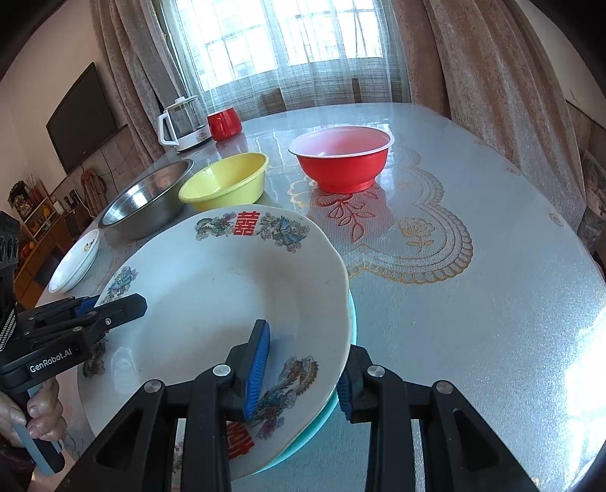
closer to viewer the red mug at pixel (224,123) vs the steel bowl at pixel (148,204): the steel bowl
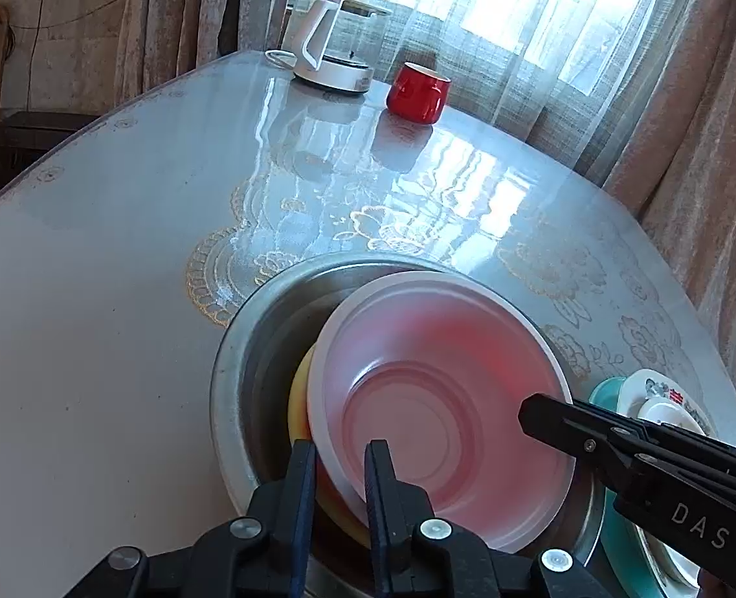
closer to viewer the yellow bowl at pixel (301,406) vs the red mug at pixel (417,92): the yellow bowl
